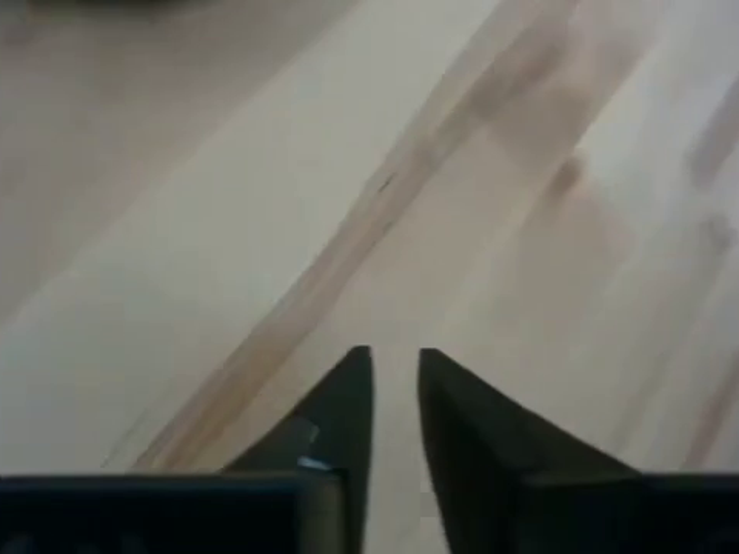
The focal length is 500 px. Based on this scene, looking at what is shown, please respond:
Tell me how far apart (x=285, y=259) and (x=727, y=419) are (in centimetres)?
21.2

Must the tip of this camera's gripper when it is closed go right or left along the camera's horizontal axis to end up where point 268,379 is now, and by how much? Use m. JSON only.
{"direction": "left", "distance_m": 0.035}

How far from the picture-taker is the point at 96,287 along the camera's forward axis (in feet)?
0.41

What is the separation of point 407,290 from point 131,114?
0.10m

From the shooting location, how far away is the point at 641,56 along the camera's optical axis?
0.738 feet

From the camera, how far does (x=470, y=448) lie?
0.07 metres

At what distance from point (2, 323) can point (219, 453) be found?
2.48 inches

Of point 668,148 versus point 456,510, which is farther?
point 668,148

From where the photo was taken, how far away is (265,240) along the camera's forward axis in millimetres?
146

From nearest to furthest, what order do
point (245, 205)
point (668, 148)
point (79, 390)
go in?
point (79, 390)
point (245, 205)
point (668, 148)

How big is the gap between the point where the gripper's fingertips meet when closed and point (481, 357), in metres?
0.07

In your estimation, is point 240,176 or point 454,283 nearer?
point 240,176

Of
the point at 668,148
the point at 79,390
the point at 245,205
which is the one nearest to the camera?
the point at 79,390

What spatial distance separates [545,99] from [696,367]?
133 millimetres

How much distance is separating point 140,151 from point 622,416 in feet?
0.65

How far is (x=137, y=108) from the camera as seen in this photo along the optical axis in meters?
0.13

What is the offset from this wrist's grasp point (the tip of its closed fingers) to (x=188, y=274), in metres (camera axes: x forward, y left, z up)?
(0.026, 0.056, 0.021)

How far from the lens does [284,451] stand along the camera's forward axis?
2.44 inches

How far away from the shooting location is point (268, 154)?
14.9 centimetres

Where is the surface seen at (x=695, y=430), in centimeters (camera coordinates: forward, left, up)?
(21.6, -13.9, -6.6)

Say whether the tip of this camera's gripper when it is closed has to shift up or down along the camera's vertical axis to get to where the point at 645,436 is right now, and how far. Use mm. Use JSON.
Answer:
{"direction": "down", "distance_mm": 44}

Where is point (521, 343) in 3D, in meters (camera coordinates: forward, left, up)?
(0.181, -0.054, -0.024)

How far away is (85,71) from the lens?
12.9 cm

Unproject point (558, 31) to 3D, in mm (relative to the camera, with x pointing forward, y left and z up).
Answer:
(204, -76, 99)

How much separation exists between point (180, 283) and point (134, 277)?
0.01 metres

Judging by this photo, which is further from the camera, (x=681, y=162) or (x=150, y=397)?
(x=681, y=162)

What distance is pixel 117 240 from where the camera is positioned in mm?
129
